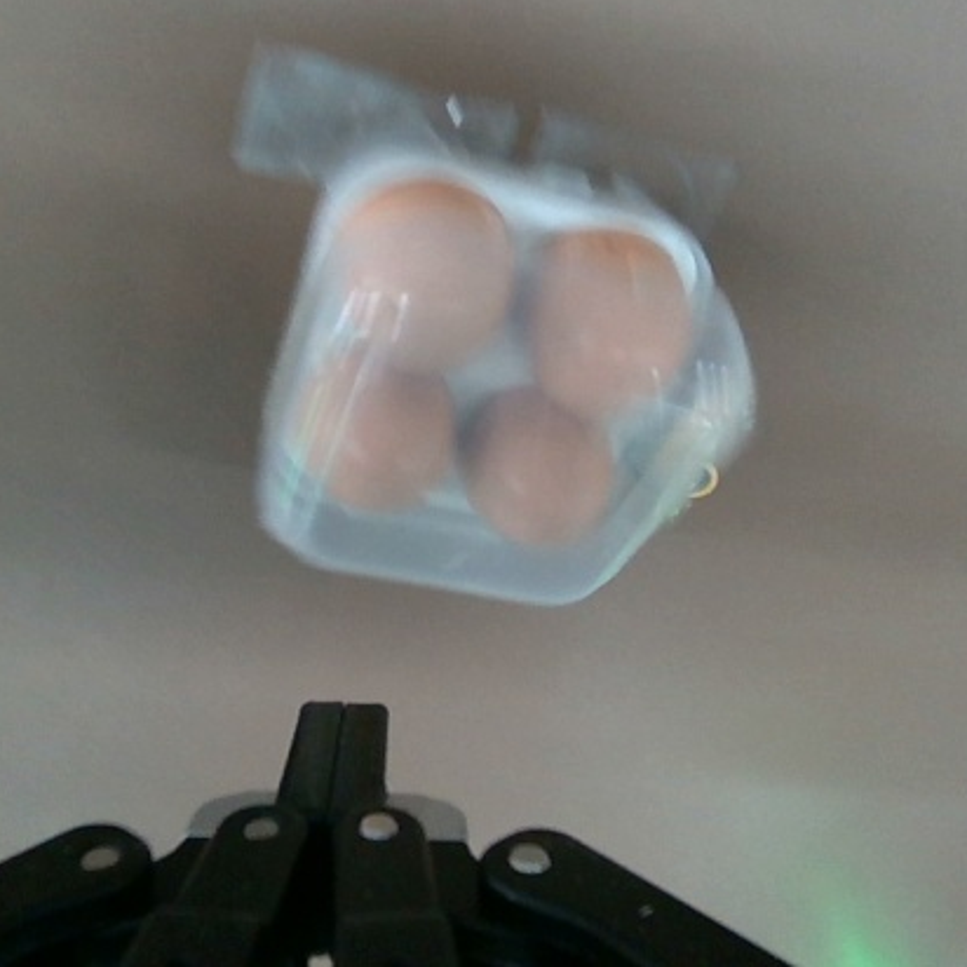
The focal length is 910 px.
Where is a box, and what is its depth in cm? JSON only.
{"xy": [496, 395], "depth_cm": 23.6}
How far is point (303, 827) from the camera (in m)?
0.118
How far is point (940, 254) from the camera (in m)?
0.263
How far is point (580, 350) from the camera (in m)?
0.221
